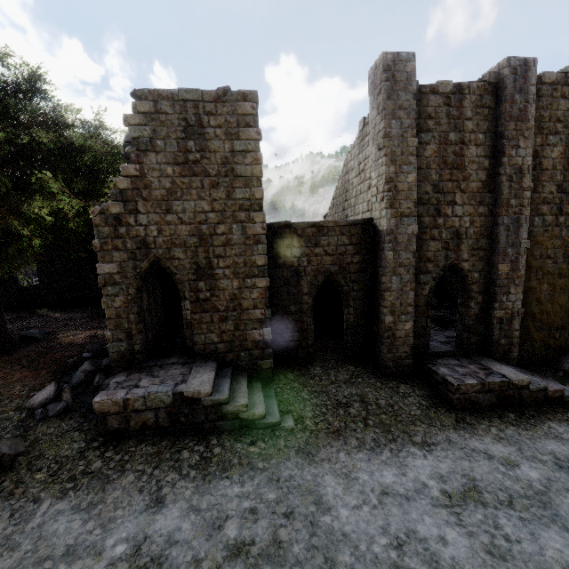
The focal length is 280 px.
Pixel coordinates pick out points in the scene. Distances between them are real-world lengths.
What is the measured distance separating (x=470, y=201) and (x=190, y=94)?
38.3ft

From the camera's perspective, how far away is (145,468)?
778cm

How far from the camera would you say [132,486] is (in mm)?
7309

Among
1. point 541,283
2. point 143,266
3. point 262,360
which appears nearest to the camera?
point 143,266

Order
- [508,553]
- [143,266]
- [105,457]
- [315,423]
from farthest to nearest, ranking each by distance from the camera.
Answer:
[143,266]
[315,423]
[105,457]
[508,553]

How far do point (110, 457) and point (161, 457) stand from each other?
1400mm

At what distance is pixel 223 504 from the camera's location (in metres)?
7.03

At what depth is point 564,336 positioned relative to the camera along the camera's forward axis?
1331cm

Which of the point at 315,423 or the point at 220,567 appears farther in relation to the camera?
the point at 315,423

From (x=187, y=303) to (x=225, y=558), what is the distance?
24.0 feet

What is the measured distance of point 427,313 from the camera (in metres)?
12.4

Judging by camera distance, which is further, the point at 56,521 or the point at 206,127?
the point at 206,127

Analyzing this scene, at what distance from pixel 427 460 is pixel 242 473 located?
216 inches

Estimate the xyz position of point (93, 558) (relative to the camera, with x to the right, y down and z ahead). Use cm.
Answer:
(-393, 565, 586)

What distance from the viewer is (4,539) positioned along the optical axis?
6.10 meters

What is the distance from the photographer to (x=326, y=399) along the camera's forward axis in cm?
1077

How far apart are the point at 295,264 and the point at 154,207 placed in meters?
5.86

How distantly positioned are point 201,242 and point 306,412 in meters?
7.24

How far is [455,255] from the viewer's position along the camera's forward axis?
40.1 ft

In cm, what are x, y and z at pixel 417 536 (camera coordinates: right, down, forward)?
(310, 587, 663)

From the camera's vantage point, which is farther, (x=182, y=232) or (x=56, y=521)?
(x=182, y=232)

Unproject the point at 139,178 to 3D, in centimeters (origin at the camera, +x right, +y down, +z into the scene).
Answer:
(-508, -371, 995)

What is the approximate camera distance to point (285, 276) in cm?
1228
